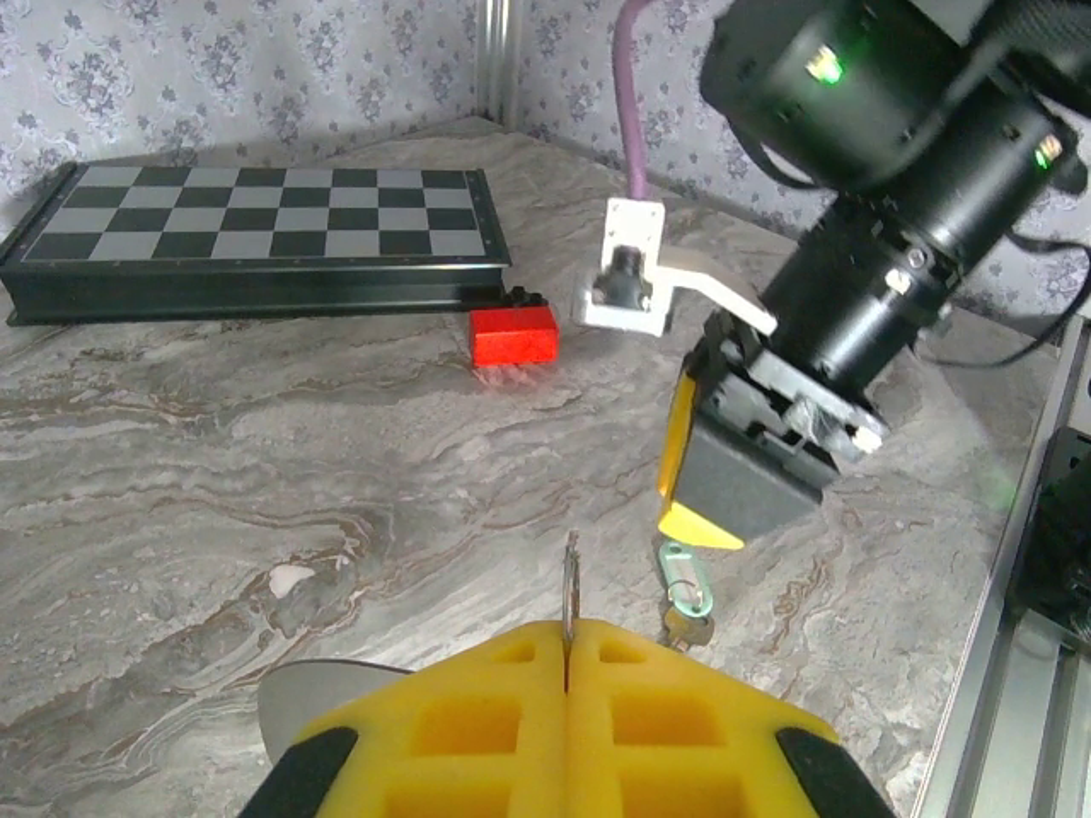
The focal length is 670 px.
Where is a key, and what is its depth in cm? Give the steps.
Location: (687, 631)
Opposite edges: (666, 625), (712, 637)
Size in pixels = √((712 − 666)² + (637 − 625)²) = 48 px
True size ≈ 2.4 cm
Distance from the camera = focal length × true size / size in pixels = 670 × 2.4 / 48 = 33.5 cm
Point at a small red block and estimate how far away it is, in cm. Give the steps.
Location: (513, 333)
Opposite edges: (472, 338), (558, 332)
Size in pixels = √((558 − 472)² + (338 − 332)²) = 86 px
True size ≈ 6.2 cm
Distance from the camera = focal length × true size / size in pixels = 670 × 6.2 / 86 = 48.3 cm
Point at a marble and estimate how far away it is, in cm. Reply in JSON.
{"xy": [183, 460], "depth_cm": 38.8}
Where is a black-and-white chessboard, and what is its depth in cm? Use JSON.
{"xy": [123, 242], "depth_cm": 48.0}
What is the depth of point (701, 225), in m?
0.690
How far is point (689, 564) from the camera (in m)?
0.368
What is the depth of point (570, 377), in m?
0.482
